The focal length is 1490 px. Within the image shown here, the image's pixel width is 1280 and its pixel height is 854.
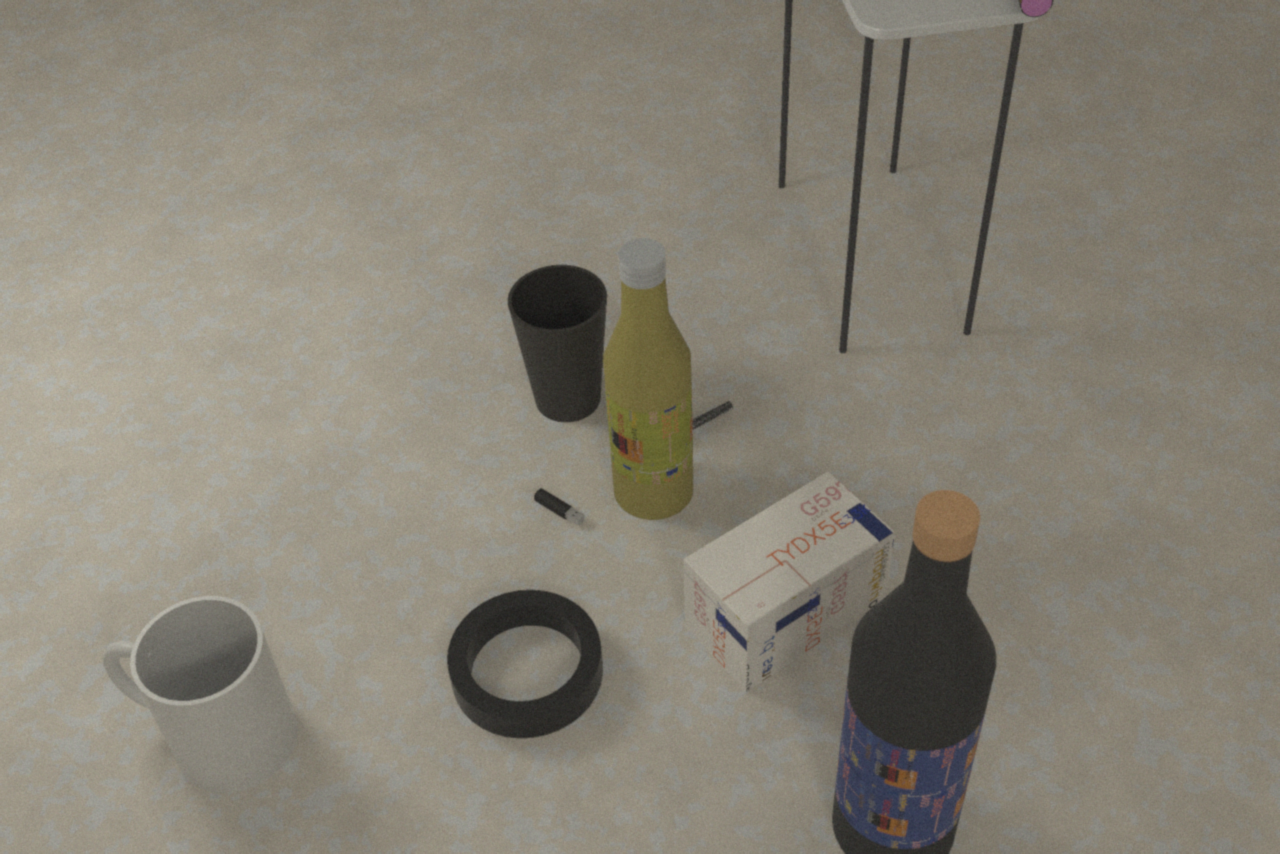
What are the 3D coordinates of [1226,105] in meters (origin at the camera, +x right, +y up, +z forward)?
(0.555, 0.304, 1.412)

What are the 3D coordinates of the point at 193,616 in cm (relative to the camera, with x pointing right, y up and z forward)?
(-28.2, -12.0, 94.2)

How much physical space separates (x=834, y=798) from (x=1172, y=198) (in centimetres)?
69.3

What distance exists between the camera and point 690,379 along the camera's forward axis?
102.1 cm

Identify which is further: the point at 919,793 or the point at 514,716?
the point at 514,716

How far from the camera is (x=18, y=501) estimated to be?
3.718ft

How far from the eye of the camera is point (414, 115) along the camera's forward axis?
1452 mm

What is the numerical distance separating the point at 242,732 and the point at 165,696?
0.072 m

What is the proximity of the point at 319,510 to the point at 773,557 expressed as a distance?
357mm

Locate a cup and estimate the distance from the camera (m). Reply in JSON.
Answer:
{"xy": [561, 352], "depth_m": 1.098}

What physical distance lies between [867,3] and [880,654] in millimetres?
452

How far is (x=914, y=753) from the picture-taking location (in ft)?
2.600

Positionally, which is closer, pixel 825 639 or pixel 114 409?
pixel 825 639

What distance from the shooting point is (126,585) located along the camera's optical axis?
42.31 inches

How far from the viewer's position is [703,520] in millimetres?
1095

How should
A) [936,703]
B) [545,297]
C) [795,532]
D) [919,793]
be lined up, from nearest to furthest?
[936,703], [919,793], [795,532], [545,297]

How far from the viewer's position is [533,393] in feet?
3.816

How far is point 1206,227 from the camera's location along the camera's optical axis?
129.4cm
